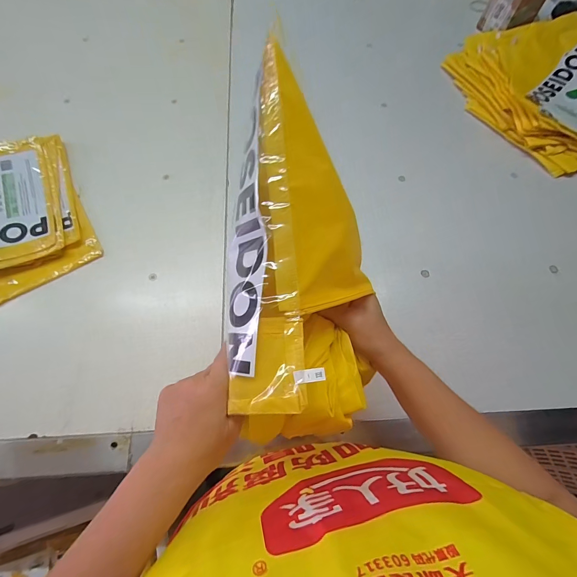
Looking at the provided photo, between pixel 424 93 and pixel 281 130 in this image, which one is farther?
pixel 424 93

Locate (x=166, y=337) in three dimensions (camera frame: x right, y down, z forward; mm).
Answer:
(-200, 80, 515)

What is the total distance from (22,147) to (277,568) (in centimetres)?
80.9

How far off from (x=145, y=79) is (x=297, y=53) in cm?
38.1

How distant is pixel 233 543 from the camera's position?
0.22m

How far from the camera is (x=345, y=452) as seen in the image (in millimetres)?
344

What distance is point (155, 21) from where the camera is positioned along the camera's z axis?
0.83 metres

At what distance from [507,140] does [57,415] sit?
0.99 metres

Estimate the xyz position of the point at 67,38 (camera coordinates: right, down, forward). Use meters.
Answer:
(-0.575, -0.653, 0.820)

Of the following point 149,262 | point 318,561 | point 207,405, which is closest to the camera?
point 318,561

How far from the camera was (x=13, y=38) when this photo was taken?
80.4 cm

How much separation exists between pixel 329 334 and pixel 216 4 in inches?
39.53

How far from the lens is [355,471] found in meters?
0.29

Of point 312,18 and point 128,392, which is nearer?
point 128,392

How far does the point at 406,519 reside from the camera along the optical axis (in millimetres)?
211

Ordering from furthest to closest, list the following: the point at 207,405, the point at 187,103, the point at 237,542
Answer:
the point at 187,103 → the point at 207,405 → the point at 237,542

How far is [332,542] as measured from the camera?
200 mm

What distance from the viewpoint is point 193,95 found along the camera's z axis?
72.5cm

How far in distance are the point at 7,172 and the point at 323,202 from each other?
65.3 centimetres

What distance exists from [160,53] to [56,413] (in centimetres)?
83.7

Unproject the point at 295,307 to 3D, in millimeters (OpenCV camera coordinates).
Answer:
(6, 16, 268)

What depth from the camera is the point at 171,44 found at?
0.79 metres

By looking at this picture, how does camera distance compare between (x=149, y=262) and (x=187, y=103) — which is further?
(x=187, y=103)
